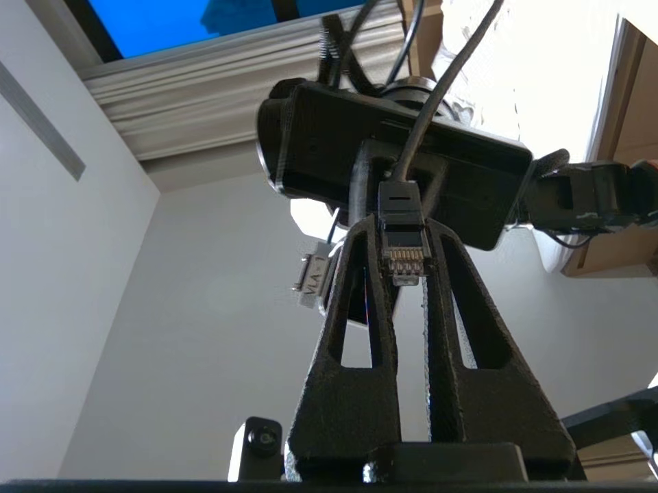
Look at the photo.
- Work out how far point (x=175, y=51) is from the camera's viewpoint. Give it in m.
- Around 3.302 m.
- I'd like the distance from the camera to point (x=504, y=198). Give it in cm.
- About 19.4 cm from the camera.
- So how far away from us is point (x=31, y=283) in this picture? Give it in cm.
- That's 263.6 cm.
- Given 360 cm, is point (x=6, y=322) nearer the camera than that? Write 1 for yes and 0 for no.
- 1
